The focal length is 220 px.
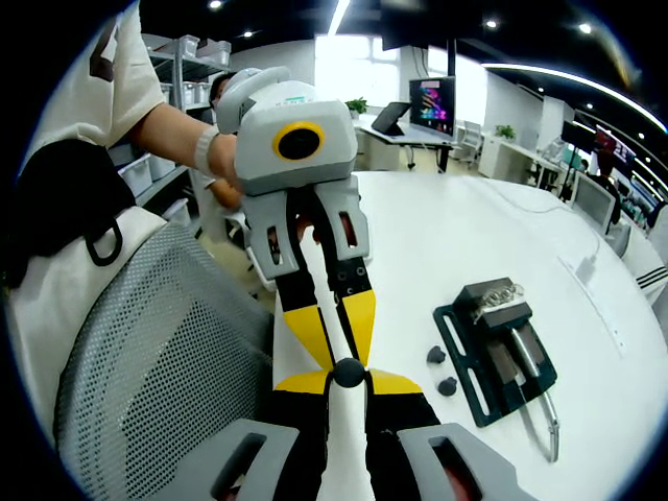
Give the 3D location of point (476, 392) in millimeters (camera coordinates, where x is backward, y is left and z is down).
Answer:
(-164, -131, 128)

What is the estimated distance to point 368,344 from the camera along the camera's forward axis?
12.8 centimetres

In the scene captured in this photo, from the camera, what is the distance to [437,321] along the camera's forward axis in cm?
23.1

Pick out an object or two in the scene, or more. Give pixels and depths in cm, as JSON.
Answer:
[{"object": "stopper", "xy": [348, 373], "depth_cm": 11.2}]

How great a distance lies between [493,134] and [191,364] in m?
4.560

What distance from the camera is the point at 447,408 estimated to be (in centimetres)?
15.8

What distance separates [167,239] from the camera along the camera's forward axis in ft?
0.475

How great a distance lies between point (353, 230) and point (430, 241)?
250mm

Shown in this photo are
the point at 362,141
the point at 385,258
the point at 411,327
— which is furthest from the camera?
the point at 362,141

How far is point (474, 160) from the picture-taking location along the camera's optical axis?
3421 mm

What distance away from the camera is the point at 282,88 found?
96 millimetres

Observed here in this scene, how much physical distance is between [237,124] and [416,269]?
27.4 centimetres

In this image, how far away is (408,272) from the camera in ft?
0.968

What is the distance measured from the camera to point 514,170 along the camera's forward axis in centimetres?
278.8

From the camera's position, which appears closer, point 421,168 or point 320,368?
point 320,368

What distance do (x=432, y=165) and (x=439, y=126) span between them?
2716 millimetres

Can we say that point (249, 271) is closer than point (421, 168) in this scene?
Yes

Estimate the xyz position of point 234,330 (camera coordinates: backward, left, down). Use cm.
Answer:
(-20.2, 11.4, 6.8)
